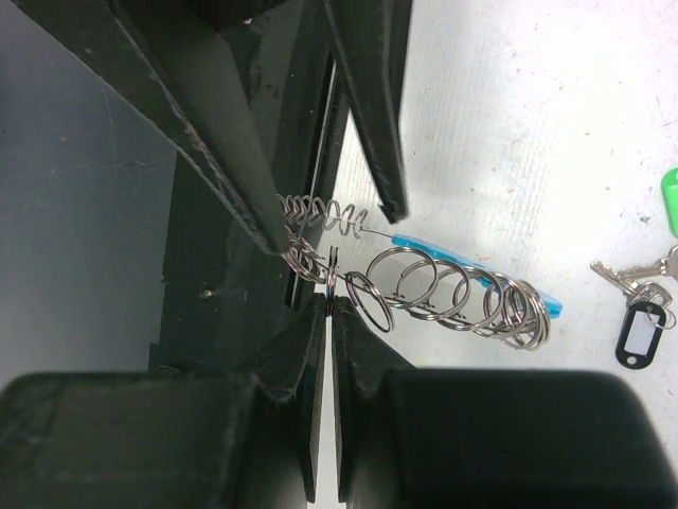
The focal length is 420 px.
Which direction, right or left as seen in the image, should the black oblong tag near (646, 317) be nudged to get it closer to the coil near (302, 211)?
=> Left
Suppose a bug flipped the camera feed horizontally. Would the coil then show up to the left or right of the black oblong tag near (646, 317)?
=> Right
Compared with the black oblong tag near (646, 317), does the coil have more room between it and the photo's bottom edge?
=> Yes
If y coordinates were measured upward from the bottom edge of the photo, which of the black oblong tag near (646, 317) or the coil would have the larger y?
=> The coil
